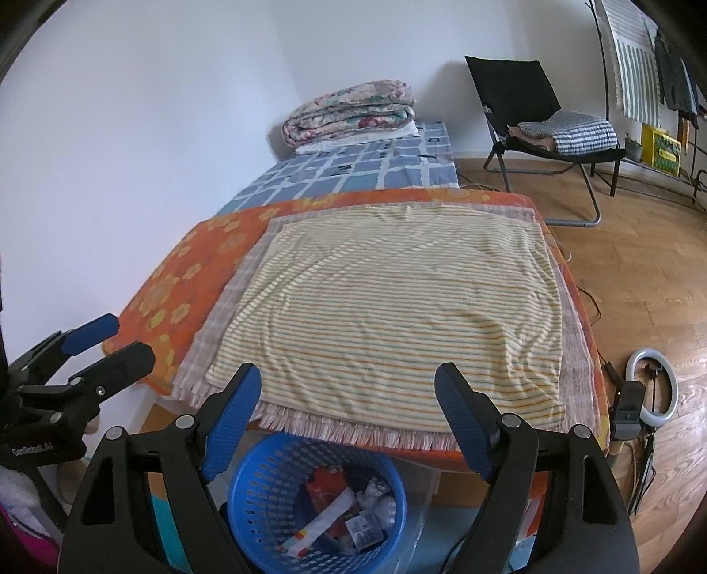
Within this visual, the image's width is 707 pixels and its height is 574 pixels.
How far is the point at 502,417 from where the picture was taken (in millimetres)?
72

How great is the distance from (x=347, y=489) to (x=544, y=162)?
2073mm

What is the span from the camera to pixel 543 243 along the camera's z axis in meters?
0.417

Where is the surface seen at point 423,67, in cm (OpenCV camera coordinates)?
(48.6, -144.7, 124.1)

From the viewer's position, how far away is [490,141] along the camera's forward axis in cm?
144.7

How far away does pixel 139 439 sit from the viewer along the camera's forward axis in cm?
6.0

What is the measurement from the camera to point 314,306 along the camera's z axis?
1.418 ft

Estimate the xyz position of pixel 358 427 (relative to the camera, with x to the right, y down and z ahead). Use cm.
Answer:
(1.2, 15.5, 28.7)

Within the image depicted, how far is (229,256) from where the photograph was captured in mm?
656

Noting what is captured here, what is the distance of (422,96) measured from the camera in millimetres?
1385

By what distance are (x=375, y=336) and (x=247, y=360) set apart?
0.651 feet

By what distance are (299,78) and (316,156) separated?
0.871 m

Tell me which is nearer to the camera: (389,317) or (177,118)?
(389,317)

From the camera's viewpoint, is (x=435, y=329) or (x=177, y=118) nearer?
(x=435, y=329)

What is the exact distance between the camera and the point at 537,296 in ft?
1.133

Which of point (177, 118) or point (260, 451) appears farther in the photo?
point (177, 118)

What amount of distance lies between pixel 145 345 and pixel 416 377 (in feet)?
0.938

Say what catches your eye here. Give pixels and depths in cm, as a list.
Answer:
- red-and-white wrapper [329, 486]: 42.3 cm
